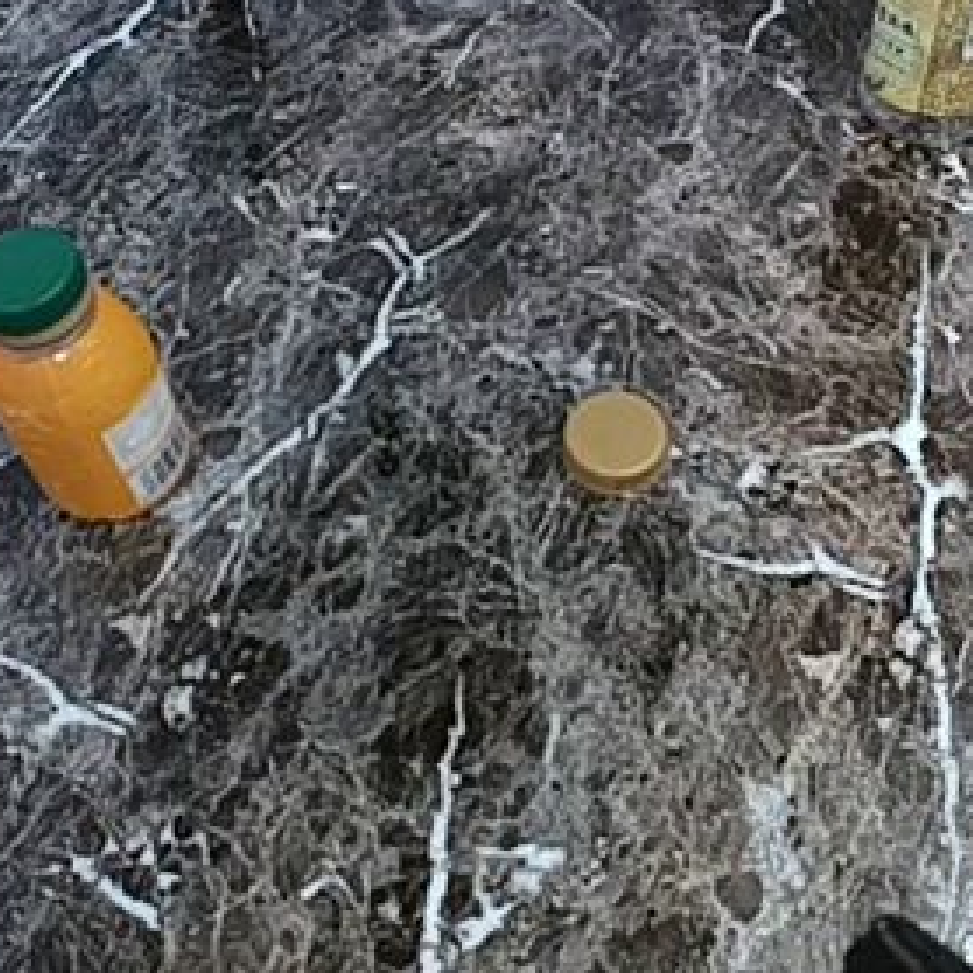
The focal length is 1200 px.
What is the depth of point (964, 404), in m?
0.425
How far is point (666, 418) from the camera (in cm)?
44.7
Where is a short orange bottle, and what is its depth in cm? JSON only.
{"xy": [71, 369], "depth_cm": 39.5}
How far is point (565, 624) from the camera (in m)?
0.403
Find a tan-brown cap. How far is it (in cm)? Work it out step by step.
Pixel: (614, 432)
Endpoints: (565, 441), (670, 441)
Apparent size = 670 - 565 = 105 px
Actual size: about 3.9 cm
Depth = focal length * actual size / apparent size = 1200 * 3.9 / 105 = 44.6 cm
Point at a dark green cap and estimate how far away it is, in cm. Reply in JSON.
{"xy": [33, 281], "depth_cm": 37.9}
